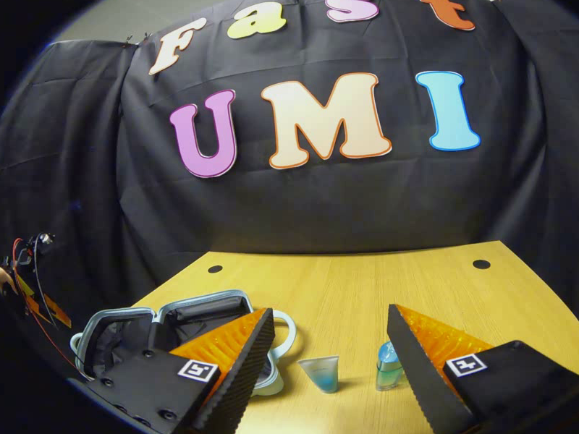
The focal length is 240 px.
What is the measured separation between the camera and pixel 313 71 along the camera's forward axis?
60.9cm

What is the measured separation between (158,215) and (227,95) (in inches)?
23.84

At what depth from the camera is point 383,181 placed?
61.5 cm

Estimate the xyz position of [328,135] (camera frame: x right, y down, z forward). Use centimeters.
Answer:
(10.5, -26.6, 62.6)

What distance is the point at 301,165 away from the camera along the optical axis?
65.6cm

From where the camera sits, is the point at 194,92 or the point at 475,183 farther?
the point at 194,92

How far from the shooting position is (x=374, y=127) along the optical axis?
0.596 metres

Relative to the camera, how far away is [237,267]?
731mm

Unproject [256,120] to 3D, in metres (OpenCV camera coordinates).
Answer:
(-0.112, -0.335, 0.662)

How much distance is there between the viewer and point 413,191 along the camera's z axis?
1.978 feet

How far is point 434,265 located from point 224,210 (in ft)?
2.252

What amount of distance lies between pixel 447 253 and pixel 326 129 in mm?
571

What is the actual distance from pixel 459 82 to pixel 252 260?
3.195 feet

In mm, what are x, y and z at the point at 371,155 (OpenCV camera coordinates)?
(228, -198, 608)

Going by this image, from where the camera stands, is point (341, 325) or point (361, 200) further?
point (361, 200)

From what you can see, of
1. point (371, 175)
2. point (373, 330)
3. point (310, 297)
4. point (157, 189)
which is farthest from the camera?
point (157, 189)

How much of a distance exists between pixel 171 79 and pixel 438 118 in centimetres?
102.7

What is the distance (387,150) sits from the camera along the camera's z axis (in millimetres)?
598

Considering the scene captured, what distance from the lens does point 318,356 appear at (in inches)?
13.74

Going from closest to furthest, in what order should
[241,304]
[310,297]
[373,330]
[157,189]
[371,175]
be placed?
[373,330] < [241,304] < [310,297] < [371,175] < [157,189]

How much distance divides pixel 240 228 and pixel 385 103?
0.653m

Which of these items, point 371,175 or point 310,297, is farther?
point 371,175

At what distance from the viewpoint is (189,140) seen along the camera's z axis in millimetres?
719
